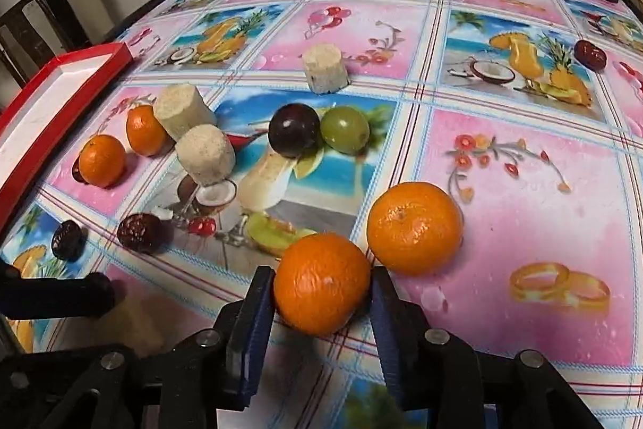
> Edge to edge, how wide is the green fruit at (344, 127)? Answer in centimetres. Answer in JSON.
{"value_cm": 2.5}
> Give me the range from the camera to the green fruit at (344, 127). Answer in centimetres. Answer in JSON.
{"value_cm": 16.2}
